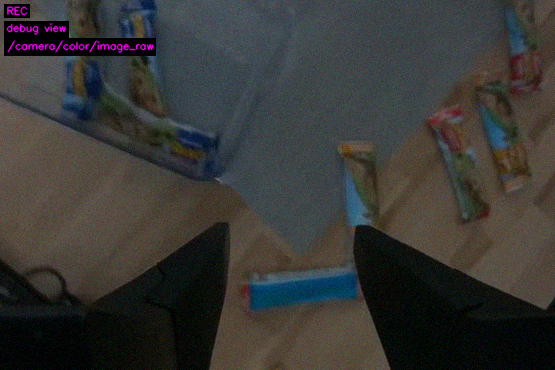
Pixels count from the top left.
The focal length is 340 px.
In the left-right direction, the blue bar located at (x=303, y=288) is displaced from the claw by 0.026 meters right.
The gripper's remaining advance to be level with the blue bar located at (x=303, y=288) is 0.193 meters.
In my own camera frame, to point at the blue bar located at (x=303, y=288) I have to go down.
